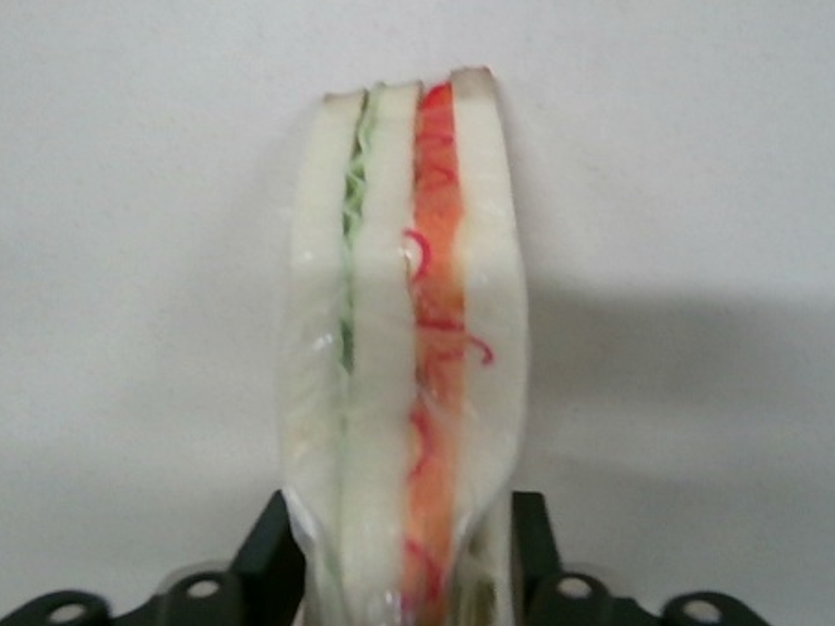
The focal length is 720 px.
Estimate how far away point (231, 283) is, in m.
0.204
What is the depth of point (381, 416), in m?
0.133
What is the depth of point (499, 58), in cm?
19.2
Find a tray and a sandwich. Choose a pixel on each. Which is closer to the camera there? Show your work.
Tray: at (793, 122), depth ≈ 19.3 cm
Sandwich: at (403, 324), depth ≈ 13.8 cm
Depths: 13.8 < 19.3
Closer: sandwich
